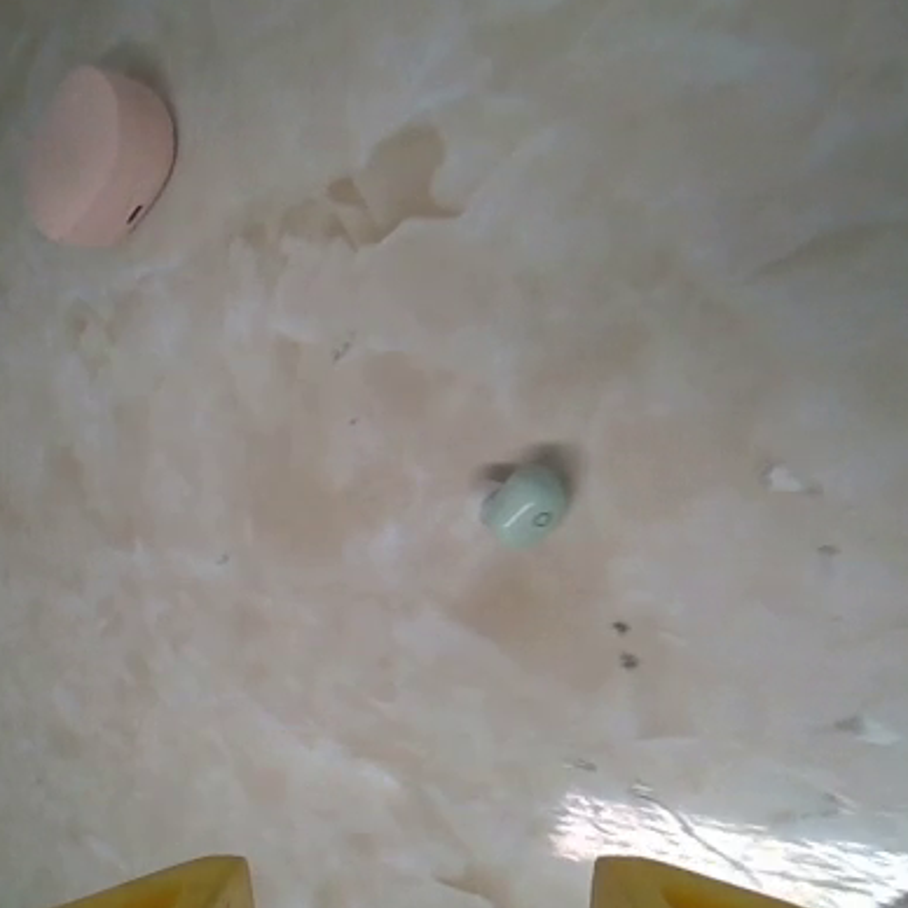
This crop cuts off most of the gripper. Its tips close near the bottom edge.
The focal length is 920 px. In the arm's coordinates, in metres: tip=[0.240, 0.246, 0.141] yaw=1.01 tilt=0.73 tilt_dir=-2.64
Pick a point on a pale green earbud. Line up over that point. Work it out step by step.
Pale green earbud: at (527, 499)
Spot straight below the gripper: (799, 659)
Offset right in the picture: about -0.059 m
Offset up in the picture: about 0.032 m
Picture right, in the arm's axes = (cos(yaw), sin(yaw)) = (cos(1.01), sin(1.01)) = (0.532, 0.847)
Picture up, in the arm's axes = (-sin(yaw), cos(yaw)) = (-0.847, 0.532)
Move = offset right * picture right + offset up * picture up = -0.059 * (0.532, 0.847) + 0.032 * (-0.847, 0.532) = (-0.058, -0.033) m
Goal = tip + move = (0.240, 0.246) + (-0.058, -0.033) = (0.182, 0.213) m
Distance to move = sqrt((-0.058)^2 + (-0.033)^2) = 0.067 m
Lined up before the move (within 0.02 m)? 0.067 >= 0.02, so no
